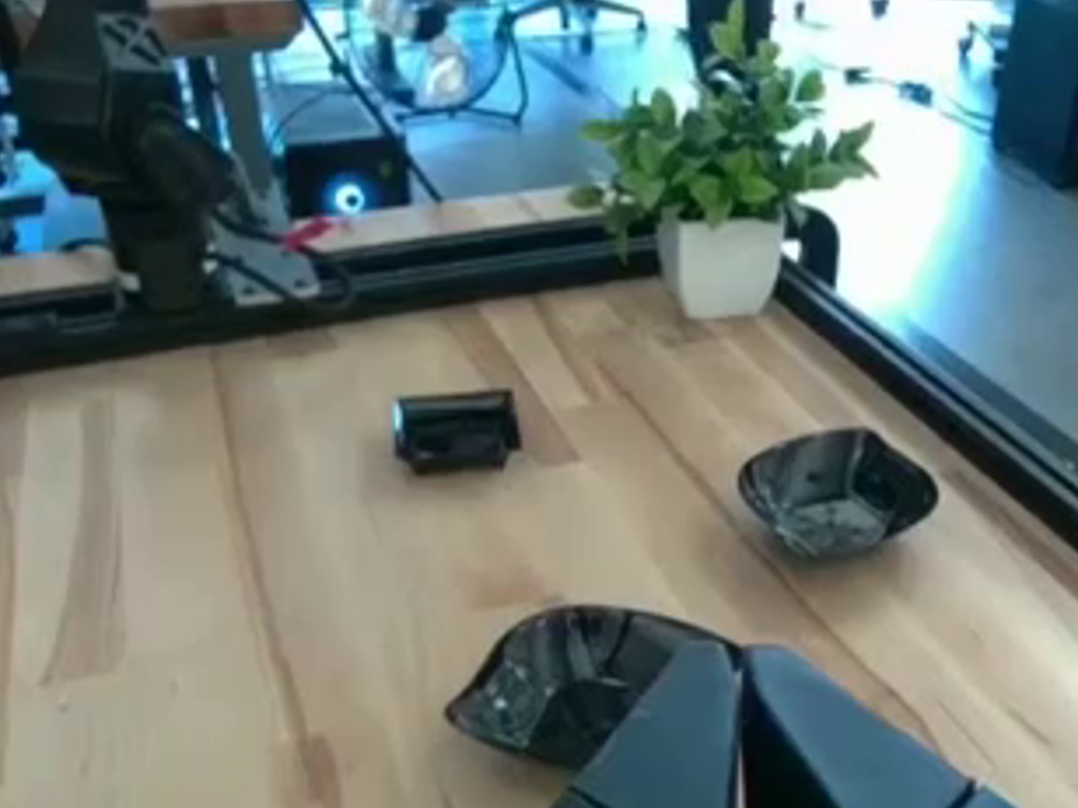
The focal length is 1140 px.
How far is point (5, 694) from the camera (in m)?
0.435
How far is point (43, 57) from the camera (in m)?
0.587
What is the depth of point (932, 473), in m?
0.572
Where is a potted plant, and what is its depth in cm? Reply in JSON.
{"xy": [715, 166], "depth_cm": 63.9}
